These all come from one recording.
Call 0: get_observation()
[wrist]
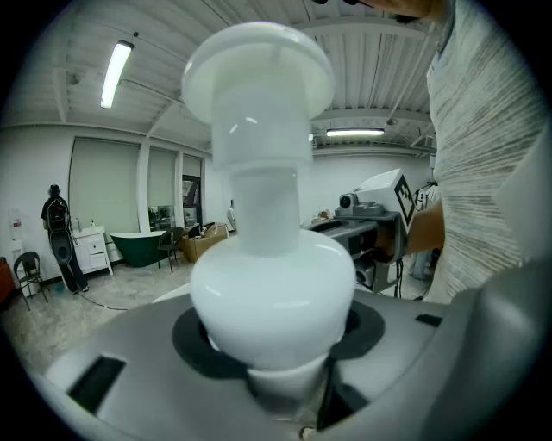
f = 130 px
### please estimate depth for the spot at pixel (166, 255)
2.20 meters

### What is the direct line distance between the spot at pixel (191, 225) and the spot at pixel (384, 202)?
4.54 meters

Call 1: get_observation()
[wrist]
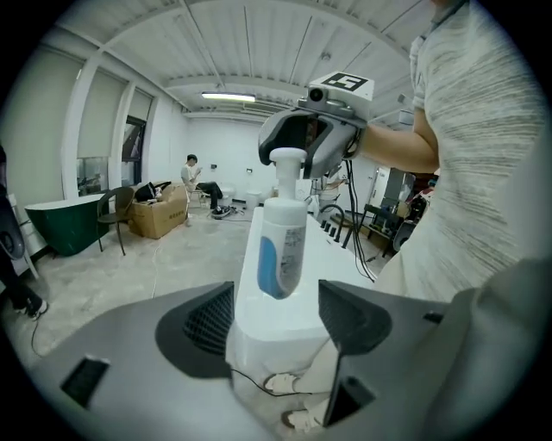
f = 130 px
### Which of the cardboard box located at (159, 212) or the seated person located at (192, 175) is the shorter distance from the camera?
the cardboard box

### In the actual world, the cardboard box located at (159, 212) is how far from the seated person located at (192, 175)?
1.34 meters

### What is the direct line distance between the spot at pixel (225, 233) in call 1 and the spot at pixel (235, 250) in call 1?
0.49 meters

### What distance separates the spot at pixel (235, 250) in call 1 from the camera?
1.66 meters

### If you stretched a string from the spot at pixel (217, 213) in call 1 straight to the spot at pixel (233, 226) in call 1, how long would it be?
0.55 meters

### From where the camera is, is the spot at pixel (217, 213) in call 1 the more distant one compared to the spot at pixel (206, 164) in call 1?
no

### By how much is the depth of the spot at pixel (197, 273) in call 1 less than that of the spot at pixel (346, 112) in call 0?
0.68 meters

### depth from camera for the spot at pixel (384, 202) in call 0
0.12 meters

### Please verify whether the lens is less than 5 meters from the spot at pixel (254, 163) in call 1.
yes

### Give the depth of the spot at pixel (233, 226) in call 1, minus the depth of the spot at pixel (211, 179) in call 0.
-1.50 meters

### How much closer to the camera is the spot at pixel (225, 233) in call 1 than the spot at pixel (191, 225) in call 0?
1.64 meters

